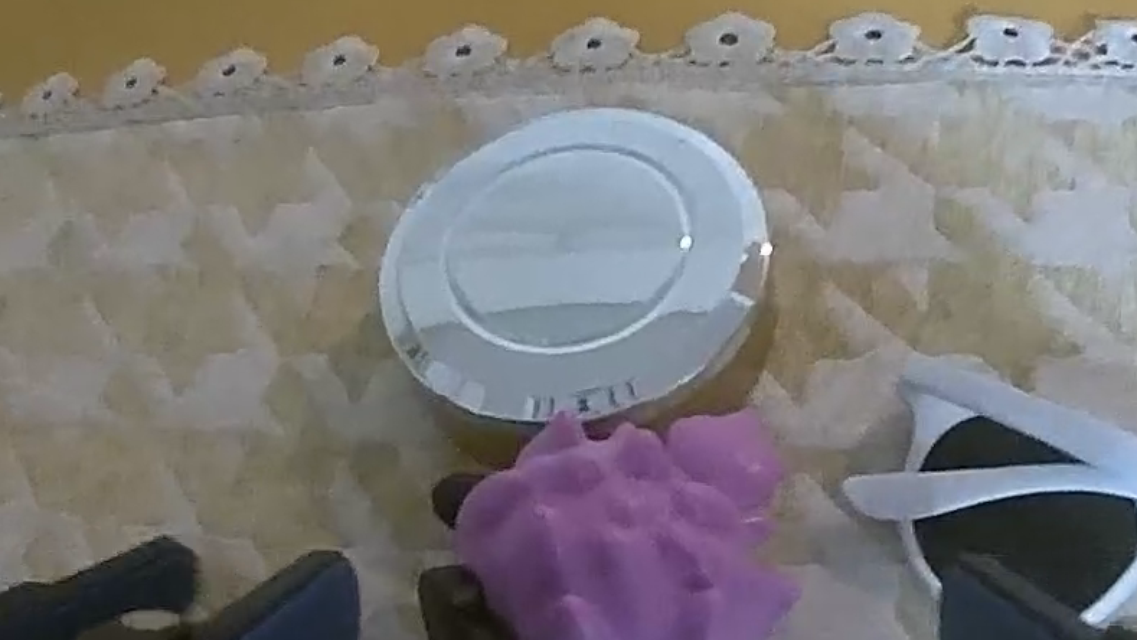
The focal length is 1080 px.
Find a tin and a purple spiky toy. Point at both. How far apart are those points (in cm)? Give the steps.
Tin: at (578, 273), depth ≈ 19.8 cm
Purple spiky toy: at (629, 590), depth ≈ 14.3 cm
Difference in the image plane ≈ 4.7 cm
Depth difference = 19.8 − 14.3 = 5.5 cm
Straight-line distance = √(difference in the image plane² + depth difference²) = √(4.7² + 5.5²) = 7.2 cm
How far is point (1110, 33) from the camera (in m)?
0.250
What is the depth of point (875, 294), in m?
0.216
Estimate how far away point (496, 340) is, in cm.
19.2
